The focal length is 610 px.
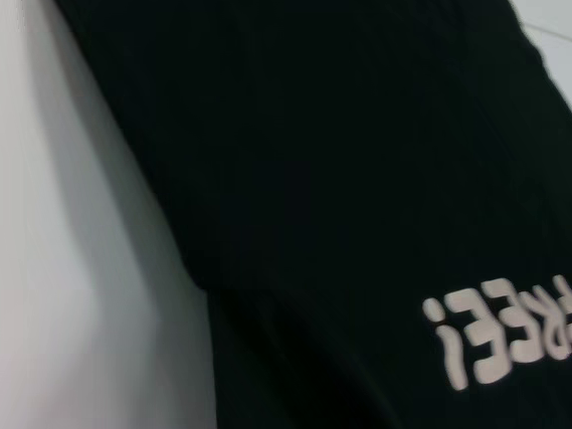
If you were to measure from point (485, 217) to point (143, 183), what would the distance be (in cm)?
25.6

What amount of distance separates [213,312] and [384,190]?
0.15 metres

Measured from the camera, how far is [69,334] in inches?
8.57

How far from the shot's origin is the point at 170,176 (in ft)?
0.90

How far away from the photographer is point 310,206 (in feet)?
1.05

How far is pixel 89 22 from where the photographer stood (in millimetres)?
289

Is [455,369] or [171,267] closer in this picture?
[171,267]

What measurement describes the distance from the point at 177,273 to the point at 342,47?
0.23 m

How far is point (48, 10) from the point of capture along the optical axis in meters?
0.28

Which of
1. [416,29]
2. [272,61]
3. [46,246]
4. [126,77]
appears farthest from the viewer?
[416,29]

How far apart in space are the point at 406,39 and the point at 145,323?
34.0 centimetres

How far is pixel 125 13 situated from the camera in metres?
0.31

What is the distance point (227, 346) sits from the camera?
0.25 metres

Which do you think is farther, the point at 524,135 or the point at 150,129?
the point at 524,135

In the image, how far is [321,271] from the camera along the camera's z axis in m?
0.30

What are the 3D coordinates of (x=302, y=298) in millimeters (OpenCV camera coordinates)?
(7, 39, 282)

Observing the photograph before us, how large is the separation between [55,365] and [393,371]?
163 mm

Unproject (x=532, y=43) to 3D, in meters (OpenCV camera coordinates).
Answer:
(0.257, -0.179, 0.648)

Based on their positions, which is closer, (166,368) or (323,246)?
(166,368)

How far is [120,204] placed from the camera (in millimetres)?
256

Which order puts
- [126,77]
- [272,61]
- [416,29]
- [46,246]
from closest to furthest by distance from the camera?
[46,246] < [126,77] < [272,61] < [416,29]

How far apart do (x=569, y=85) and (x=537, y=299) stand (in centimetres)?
34.9

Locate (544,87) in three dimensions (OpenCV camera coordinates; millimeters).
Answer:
(254, -125, 611)
